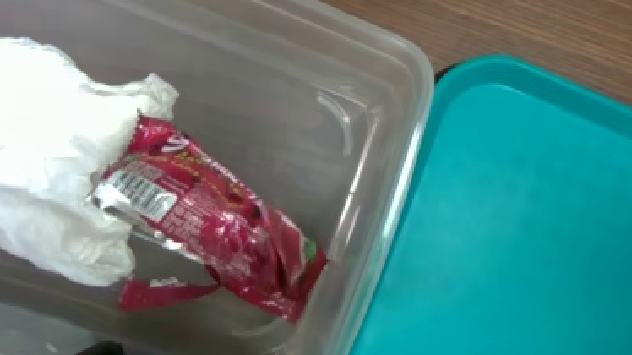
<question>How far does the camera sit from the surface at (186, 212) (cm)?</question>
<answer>26.5 cm.</answer>
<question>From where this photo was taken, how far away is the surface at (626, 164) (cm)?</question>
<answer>33.4 cm.</answer>
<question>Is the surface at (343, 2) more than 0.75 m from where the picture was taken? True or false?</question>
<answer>False.</answer>
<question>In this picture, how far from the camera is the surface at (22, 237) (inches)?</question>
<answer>12.0 in.</answer>
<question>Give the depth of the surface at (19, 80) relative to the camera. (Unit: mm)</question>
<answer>288 mm.</answer>
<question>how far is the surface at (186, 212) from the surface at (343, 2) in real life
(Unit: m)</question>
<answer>0.163 m.</answer>
